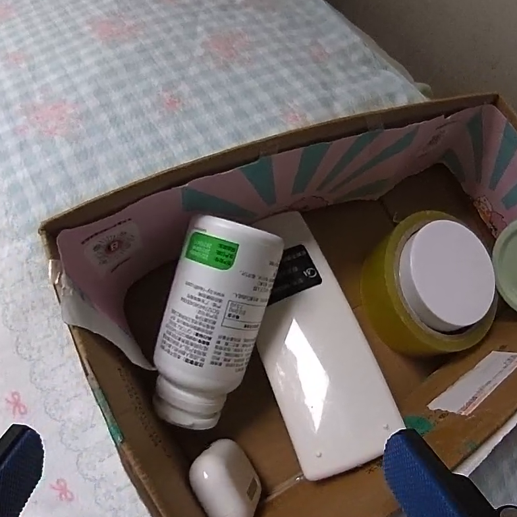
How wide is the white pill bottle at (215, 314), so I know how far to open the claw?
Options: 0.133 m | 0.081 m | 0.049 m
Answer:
0.049 m
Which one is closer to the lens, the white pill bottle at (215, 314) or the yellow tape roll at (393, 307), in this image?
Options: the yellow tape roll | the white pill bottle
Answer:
the white pill bottle
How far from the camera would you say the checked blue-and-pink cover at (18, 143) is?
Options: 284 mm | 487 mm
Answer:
284 mm
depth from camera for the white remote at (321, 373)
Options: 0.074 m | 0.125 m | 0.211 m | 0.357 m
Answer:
0.211 m
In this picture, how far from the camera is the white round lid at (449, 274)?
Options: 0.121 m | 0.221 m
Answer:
0.221 m
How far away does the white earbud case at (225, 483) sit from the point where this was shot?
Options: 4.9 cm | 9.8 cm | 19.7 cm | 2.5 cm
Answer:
19.7 cm
